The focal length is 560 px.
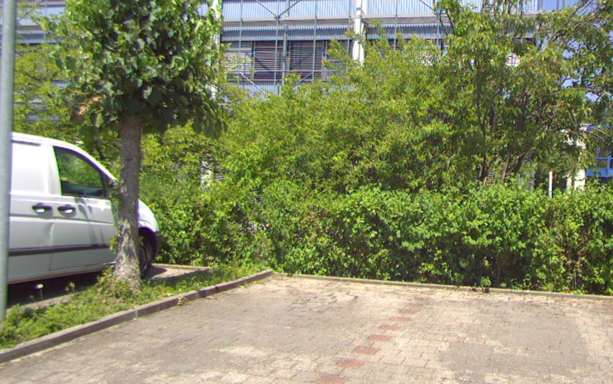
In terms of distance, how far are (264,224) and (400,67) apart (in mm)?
3404

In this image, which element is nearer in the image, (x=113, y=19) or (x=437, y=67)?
(x=113, y=19)

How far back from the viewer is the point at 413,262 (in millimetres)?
8371

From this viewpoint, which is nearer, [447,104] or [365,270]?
[365,270]

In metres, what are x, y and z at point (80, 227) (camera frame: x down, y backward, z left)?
(0.41, -7.48, 2.74)

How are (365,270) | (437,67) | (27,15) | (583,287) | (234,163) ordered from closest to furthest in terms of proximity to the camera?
(27,15), (583,287), (365,270), (437,67), (234,163)

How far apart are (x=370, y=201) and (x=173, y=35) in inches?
142

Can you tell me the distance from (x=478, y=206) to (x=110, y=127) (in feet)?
15.8

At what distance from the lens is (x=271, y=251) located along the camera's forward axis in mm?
9384

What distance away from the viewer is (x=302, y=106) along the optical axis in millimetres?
10511

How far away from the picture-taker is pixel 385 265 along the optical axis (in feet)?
28.2

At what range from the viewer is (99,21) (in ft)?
21.2

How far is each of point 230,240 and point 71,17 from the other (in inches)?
167

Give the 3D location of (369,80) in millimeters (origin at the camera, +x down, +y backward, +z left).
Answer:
(-1785, -9210, -1049)

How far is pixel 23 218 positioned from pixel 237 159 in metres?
4.67

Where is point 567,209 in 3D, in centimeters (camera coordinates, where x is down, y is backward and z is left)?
(25, -749, -371)

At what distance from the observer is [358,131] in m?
8.61

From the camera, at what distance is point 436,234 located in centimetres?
797

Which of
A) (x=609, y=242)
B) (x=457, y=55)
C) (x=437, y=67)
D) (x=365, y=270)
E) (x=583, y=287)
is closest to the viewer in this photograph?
(x=609, y=242)

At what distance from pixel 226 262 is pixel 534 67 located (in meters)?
6.10

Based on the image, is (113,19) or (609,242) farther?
(609,242)

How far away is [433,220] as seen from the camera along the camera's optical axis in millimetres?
7930

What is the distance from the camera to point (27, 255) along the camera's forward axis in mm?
6830
